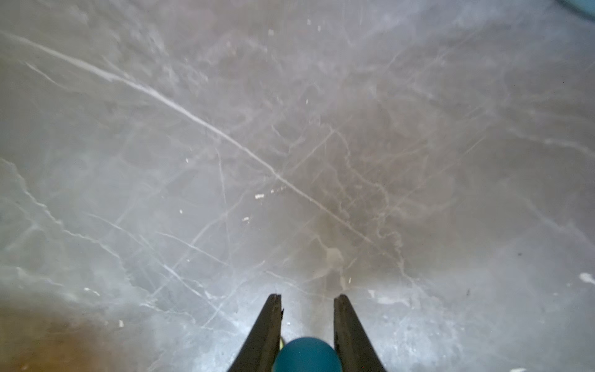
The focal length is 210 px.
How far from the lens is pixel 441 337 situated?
131mm

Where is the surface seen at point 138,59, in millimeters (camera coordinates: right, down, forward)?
(-130, -93, 163)

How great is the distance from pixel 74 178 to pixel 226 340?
0.161 metres

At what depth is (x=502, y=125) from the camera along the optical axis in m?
0.138

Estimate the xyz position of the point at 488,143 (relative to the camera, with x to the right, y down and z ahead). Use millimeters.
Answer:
(122, -27, 138)

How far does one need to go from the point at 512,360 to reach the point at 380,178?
12.9 cm

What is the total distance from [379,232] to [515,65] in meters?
0.140

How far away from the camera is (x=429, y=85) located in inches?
5.67

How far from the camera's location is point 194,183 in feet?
0.496

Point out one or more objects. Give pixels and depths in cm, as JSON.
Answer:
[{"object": "rake", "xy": [306, 354], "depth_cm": 6.2}]

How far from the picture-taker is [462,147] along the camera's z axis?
0.139 m

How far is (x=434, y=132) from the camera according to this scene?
14.1cm

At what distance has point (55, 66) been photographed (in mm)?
168

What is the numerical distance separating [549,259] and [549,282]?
0.043 ft

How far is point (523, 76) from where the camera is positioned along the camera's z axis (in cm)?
14.0
